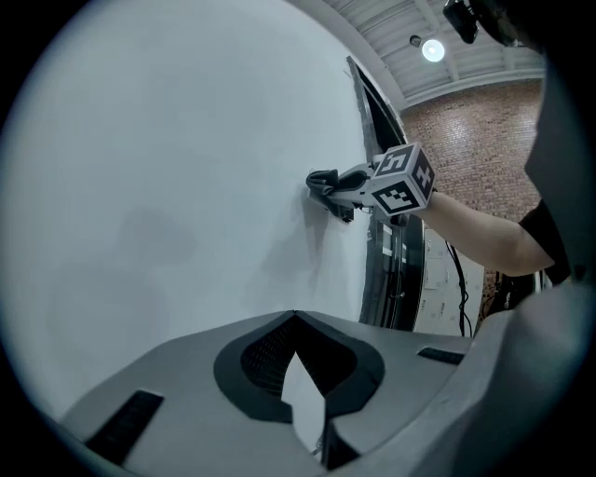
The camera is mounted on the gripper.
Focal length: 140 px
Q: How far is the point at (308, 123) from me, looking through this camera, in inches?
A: 13.3 inches
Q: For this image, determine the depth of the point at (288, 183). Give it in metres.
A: 0.283 metres
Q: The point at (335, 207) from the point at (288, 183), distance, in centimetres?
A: 11.5 centimetres
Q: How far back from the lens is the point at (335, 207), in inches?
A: 12.0 inches
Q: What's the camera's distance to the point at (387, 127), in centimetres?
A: 113.9 centimetres
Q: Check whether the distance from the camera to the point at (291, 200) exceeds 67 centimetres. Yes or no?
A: no
